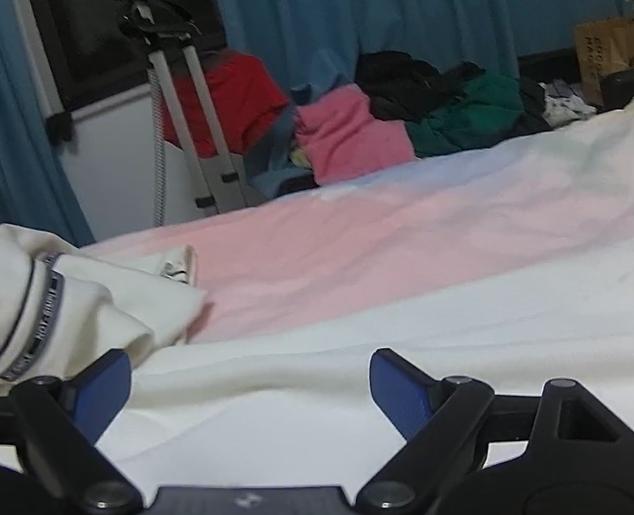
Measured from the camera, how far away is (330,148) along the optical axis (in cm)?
137.1

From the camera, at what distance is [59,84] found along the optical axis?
5.484ft

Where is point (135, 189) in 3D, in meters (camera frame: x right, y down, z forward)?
(-0.723, -0.274, 1.796)

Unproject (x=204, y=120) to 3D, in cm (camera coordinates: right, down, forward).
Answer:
(-32.7, -40.8, 133.9)

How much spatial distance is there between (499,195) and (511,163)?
93 millimetres

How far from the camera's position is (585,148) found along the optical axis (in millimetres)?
553

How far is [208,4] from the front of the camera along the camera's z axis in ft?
5.116

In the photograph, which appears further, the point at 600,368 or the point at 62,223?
the point at 62,223

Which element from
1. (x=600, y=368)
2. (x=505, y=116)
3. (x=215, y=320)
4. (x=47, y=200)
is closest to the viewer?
(x=600, y=368)

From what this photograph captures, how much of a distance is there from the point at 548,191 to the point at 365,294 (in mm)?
261

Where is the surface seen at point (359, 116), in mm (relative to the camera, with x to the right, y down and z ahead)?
(136, -428, 1405)

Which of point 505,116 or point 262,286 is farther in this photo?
point 505,116

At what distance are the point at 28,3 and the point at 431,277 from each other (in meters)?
1.993

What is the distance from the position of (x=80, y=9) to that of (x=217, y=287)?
67.02 inches

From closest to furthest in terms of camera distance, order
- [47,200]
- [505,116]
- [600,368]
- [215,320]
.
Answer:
[600,368], [215,320], [505,116], [47,200]

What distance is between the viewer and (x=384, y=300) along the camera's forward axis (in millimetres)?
399

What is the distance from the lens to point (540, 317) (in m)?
0.324

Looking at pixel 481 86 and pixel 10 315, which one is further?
pixel 481 86

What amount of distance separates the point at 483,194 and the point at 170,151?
1469 mm

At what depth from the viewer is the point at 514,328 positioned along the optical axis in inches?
12.62

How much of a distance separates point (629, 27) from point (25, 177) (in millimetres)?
2317

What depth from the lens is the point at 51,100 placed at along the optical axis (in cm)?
165.9

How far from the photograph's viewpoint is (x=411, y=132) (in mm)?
1278
